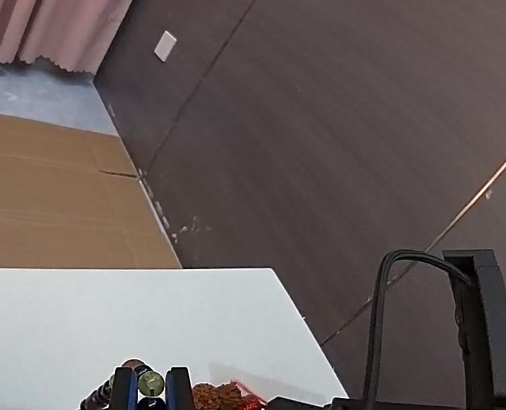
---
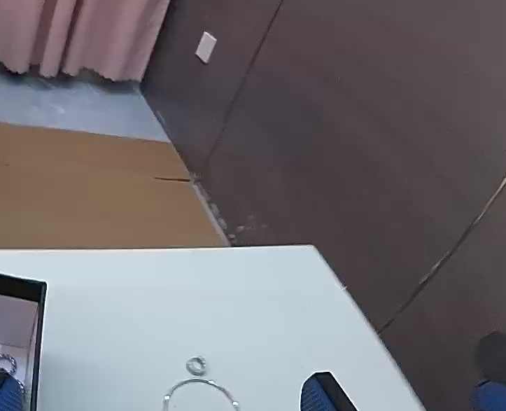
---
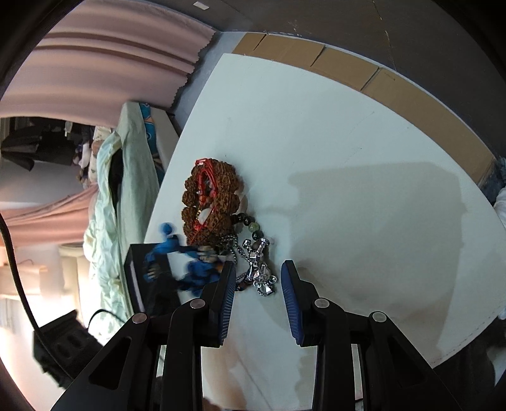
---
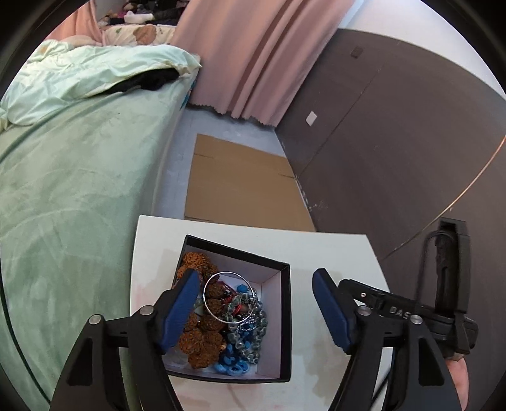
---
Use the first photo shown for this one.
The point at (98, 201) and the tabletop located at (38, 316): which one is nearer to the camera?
The tabletop located at (38, 316)
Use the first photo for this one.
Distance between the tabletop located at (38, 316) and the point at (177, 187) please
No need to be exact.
Roughly 0.92 metres
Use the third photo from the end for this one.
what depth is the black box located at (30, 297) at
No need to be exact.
Roughly 0.19 metres
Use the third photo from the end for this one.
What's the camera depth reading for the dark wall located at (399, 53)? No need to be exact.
Roughly 0.78 metres
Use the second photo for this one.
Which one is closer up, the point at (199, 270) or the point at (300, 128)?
The point at (199, 270)
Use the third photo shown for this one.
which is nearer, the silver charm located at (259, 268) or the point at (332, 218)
The point at (332, 218)
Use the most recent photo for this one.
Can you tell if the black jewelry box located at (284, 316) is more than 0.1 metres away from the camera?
Yes
